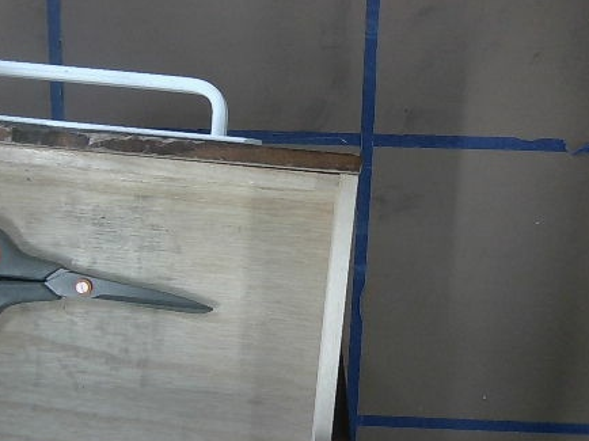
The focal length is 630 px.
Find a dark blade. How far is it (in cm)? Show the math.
Position in the image: (69, 284)
Edge pixels: (46, 279), (200, 313)
Size in the image = √((200 − 46)² + (313 − 279)²) = 158 px
Real size ≈ 9.5 cm
Distance from the camera = focal length × real size / size in the image = 630 × 9.5 / 158 = 37.9 cm
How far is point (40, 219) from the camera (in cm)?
38.6
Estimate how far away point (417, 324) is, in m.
0.52
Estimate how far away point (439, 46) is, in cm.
47.4
